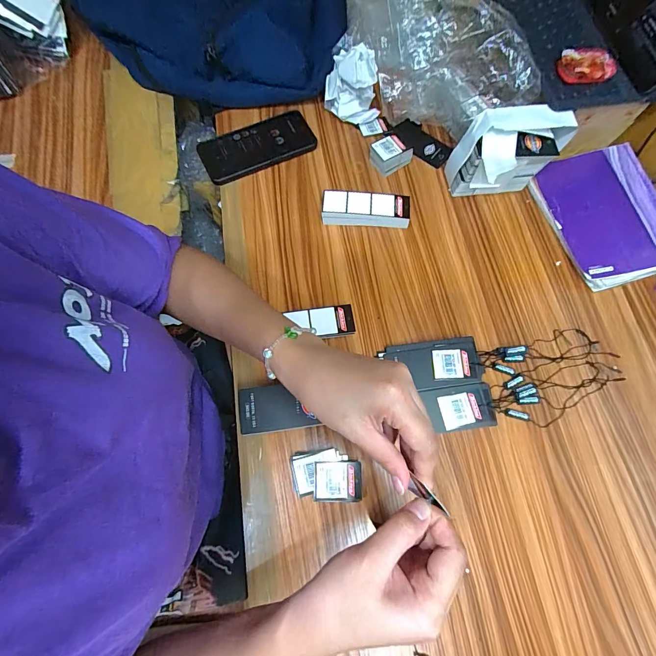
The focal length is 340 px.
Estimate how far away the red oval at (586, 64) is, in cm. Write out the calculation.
Opposite edges: (555, 67), (617, 65)
Physical size across the line of sight ≈ 7.8 cm
Size in pixels = √((617 - 555)² + (67 - 65)²) = 62 px
Distance = focal length · physical size / size in pixels = 340 · 7.8 / 62 = 42.8 cm
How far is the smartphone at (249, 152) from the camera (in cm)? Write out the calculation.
Opposite edges: (204, 166), (310, 127)
Physical size across the line of sight ≈ 17.1 cm
Size in pixels = √((310 - 204)² + (166 - 127)²) = 113 px
Distance = focal length · physical size / size in pixels = 340 · 17.1 / 113 = 51.5 cm
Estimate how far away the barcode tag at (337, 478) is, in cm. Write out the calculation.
Opposite edges: (314, 481), (361, 481)
Physical size across the line of sight ≈ 5.0 cm
Size in pixels = 361 - 314 = 47 px
Distance = focal length · physical size / size in pixels = 340 · 5.0 / 47 = 36.2 cm
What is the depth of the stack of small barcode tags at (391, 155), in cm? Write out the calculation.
Opposite edges: (376, 170), (412, 148)
Physical size across the line of sight ≈ 6.1 cm
Size in pixels = √((412 - 376)² + (170 - 148)²) = 42 px
Distance = focal length · physical size / size in pixels = 340 · 6.1 / 42 = 49.4 cm
